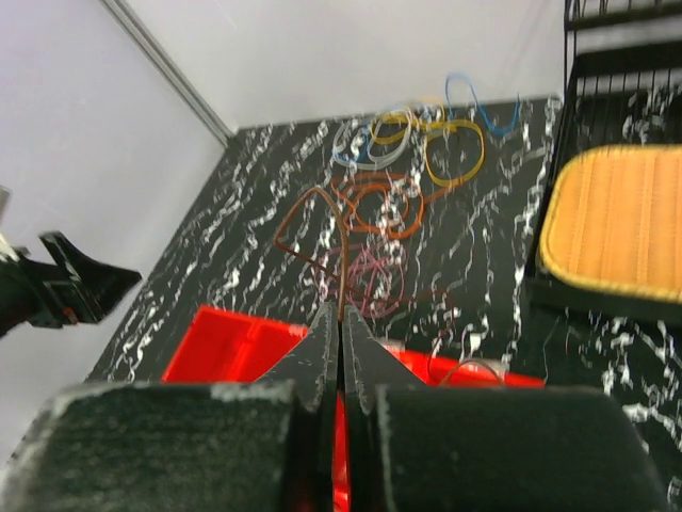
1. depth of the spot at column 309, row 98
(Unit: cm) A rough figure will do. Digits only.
88
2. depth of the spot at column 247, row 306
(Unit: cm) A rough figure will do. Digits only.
71
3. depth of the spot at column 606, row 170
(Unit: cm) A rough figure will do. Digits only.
51
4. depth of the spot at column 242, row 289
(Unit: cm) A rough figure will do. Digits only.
74
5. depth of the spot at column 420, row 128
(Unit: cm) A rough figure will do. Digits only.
77
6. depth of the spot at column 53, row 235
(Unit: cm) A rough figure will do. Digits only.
39
